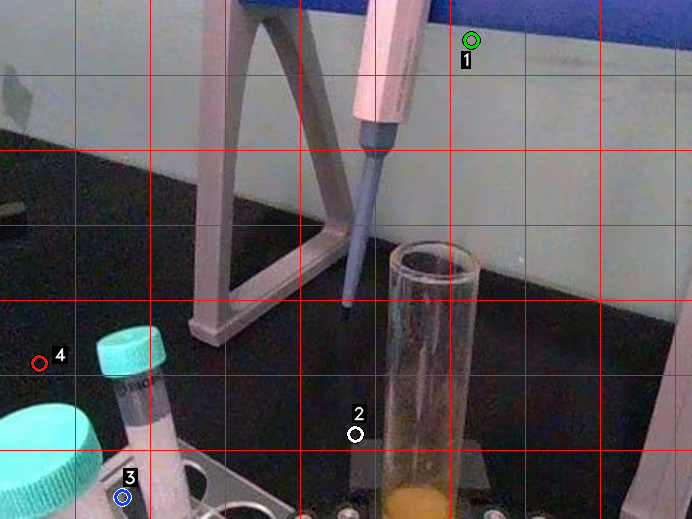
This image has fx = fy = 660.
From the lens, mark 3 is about 241 mm away.
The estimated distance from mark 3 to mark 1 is 337 mm.
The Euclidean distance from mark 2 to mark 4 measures 211 mm.
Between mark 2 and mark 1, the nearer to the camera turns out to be mark 2.
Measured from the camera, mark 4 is 426 mm away.
